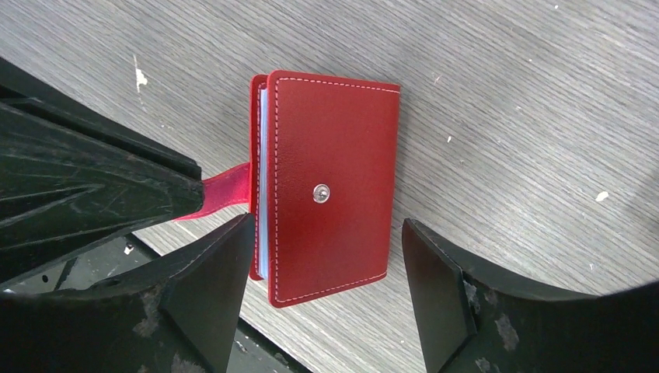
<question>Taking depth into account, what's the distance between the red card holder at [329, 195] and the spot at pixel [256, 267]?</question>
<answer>roughly 4.9 cm</answer>
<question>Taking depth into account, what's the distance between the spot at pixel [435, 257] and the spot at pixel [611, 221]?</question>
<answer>roughly 13.1 cm</answer>
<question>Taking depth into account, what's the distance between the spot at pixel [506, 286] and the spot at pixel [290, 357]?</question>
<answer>roughly 19.3 cm</answer>
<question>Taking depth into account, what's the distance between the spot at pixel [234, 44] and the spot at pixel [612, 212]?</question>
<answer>roughly 22.6 cm</answer>
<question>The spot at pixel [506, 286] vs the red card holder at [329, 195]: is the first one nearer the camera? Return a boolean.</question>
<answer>true</answer>
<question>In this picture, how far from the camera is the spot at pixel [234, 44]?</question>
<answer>roughly 20.0 cm</answer>
